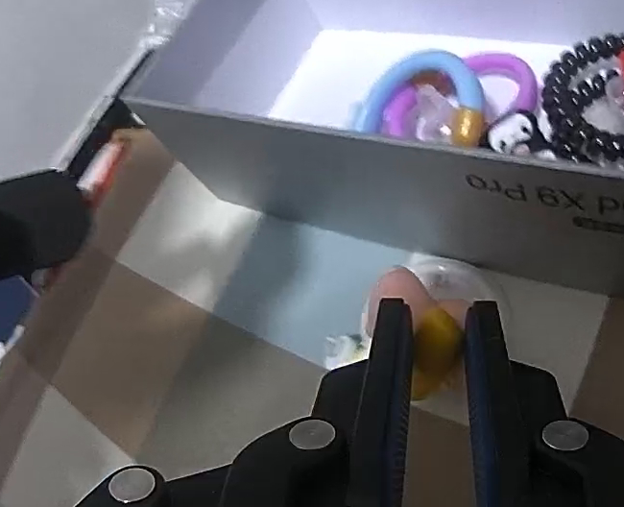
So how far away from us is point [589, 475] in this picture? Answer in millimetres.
68 mm
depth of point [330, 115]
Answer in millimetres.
232 mm
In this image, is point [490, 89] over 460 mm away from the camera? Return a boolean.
false
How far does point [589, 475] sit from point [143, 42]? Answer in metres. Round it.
1.12 m
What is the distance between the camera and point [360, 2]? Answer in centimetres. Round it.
23 cm
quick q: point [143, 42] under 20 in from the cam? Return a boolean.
false
